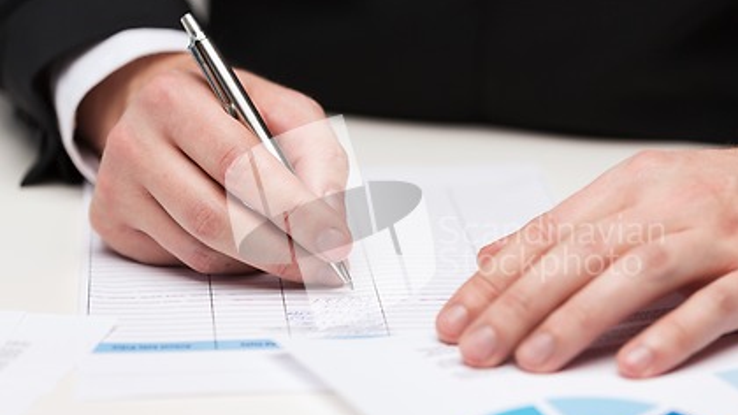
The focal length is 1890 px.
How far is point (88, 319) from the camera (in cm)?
70.5
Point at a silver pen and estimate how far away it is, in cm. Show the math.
Position in the image: (236, 101)
Edge pixels: (183, 16), (348, 283)
Size in pixels = √((348 - 183)² + (283 - 16)²) = 314 px
Physical size ≈ 12.6 cm
Depth = focal length × physical size / size in pixels = 1890 × 12.6 / 314 = 75.8 cm
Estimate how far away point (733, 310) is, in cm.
67.4
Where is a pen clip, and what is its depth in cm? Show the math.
Position in the image: (213, 81)
Edge pixels: (190, 43), (238, 118)
Size in pixels = √((238 - 190)² + (118 - 43)²) = 89 px
Physical size ≈ 3.6 cm
Depth = focal length × physical size / size in pixels = 1890 × 3.6 / 89 = 76.4 cm
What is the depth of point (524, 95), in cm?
96.9
